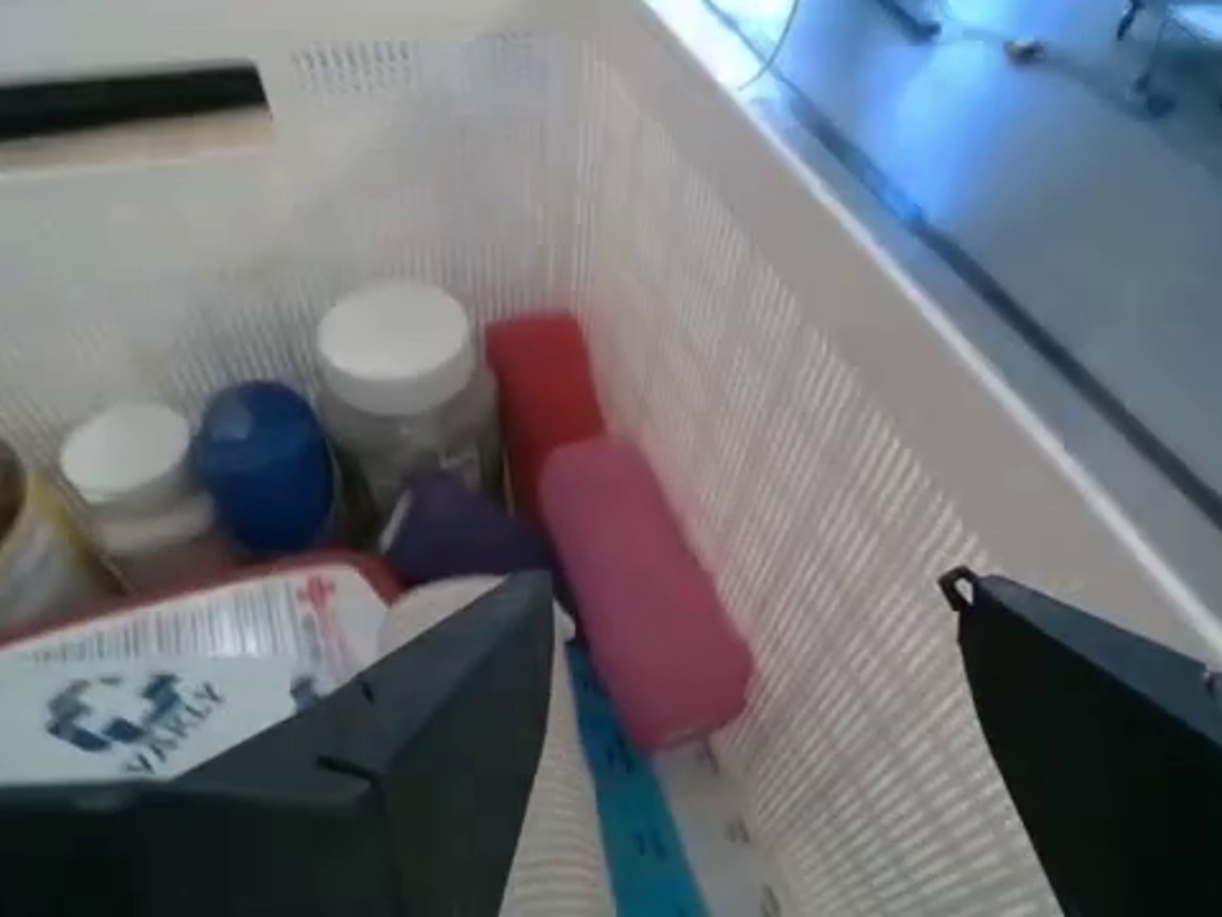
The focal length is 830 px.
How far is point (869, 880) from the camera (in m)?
0.233
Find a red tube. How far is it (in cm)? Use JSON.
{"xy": [540, 383], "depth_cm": 32.7}
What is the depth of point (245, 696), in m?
0.200
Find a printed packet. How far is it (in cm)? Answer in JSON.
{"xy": [143, 676], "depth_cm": 19.7}
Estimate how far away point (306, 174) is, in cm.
26.8
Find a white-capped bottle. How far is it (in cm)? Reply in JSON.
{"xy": [393, 345], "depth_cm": 28.5}
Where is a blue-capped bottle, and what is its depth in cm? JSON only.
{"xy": [260, 459], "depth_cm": 27.4}
